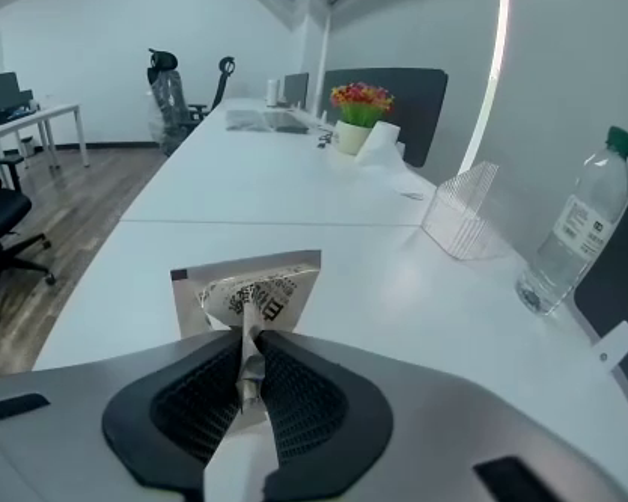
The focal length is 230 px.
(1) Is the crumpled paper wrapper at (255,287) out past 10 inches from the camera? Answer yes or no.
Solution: No
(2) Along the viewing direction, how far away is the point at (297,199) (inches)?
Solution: Looks like 13 inches.
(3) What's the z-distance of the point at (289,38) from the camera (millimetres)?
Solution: Estimated at 2066 millimetres.
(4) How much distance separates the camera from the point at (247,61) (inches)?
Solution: The point at (247,61) sits about 82 inches away.
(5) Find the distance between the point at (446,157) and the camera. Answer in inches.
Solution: Its depth is about 31 inches.
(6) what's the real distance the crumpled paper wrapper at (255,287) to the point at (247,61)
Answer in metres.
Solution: approx 3.07 metres
